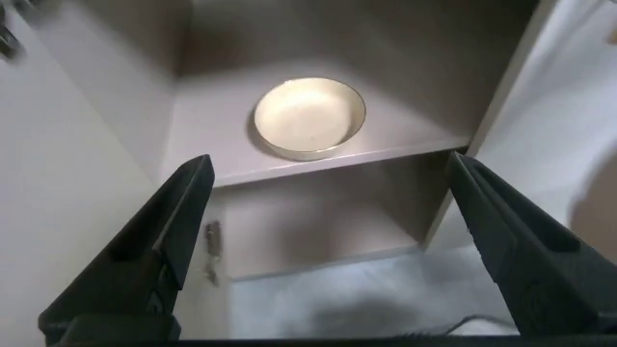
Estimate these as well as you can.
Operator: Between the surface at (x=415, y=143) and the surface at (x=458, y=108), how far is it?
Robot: Around 9.3 centimetres
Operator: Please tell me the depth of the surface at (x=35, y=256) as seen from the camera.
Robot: Around 19.4 centimetres
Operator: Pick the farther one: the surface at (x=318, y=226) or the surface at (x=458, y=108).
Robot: The surface at (x=318, y=226)
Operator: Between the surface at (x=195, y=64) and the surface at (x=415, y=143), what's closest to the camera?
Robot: The surface at (x=415, y=143)
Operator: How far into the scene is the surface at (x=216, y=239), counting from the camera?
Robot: Around 52.5 centimetres
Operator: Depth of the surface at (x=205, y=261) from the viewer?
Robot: Around 48.0 centimetres
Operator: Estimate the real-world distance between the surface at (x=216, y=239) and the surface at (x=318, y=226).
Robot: Around 20.3 centimetres
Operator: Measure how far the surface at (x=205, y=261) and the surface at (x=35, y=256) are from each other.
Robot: Around 29.8 centimetres
